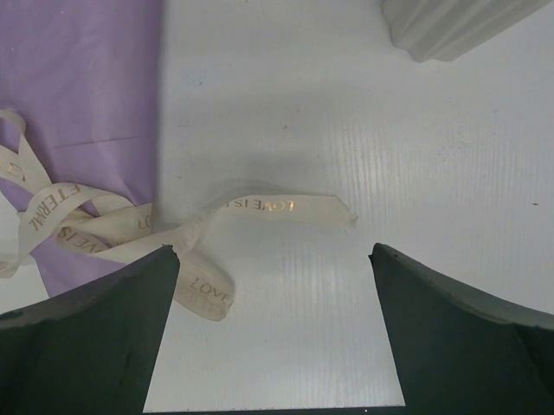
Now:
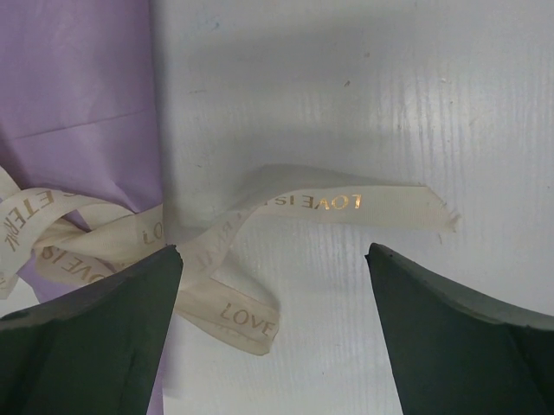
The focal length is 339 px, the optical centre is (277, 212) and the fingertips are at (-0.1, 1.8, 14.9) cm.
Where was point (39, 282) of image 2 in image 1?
[53, 255]
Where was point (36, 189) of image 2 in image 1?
[65, 183]
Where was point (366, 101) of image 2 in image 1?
[297, 139]
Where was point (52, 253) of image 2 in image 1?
[65, 234]
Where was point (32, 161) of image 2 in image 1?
[64, 164]
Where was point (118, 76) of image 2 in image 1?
[133, 111]
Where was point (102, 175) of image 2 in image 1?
[115, 177]
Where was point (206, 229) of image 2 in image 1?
[182, 223]
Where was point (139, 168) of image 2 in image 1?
[140, 174]
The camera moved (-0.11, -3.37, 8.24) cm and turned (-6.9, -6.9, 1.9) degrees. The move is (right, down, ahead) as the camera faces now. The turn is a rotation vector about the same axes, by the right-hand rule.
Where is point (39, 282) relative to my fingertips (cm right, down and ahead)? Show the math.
Same point in image 1: (53, 255)
Lens distortion: small
With the camera's turn undone = (53, 255) rotated by (6.9, 6.9, -1.9) degrees = (110, 219)
Disparity in x = 110 - 39 = 71 px
Pixels from centre = 110 - 277 = -167 px
Depth = (focal length · move right - pixels from centre · move ahead) / disparity = (339 · (-0.11) - (-167) · 8.24) / 71 = (-37.29 - (-1376.08)) / 71 = 1338.79 / 71 = 18.9 cm
Right of the camera ≈ -13.5 cm
Down from the camera ≈ 4.0 cm
Offset = (right, down, depth) - fingertips = (-13.5, 4.0, 18.9) - (-0.1, 1.8, 14.9) = (-13.4, 2.2, 4.0) cm
Would the fingertips close on that exact spot? no
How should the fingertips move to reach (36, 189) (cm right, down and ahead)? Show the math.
Same point in image 1: (65, 183)
Lens distortion: small
With the camera's turn undone = (65, 183) rotated by (6.9, 6.9, -1.9) degrees = (114, 151)
Disparity in x = 114 - 36 = 78 px
Pixels from centre = 114 - 277 = -163 px
Depth = (focal length · move right - pixels from centre · move ahead) / disparity = (339 · (-0.11) - (-163) · 8.24) / 78 = (-37.29 - (-1343.12)) / 78 = 1305.83 / 78 = 16.7 cm
Right of the camera = (x - centre x) · depth / focal length = (36 - 277) · 16.7 / 339 = -11.9 cm
Down from the camera = (y - centre y) · depth / focal length = (189 - 212) · 16.7 / 339 = -1.1 cm
Offset = (right, down, depth) - fingertips = (-11.9, -1.1, 16.7) - (-0.1, 1.8, 14.9) = (-11.8, -2.9, 1.8) cm
Would the fingertips close on that exact spot? no
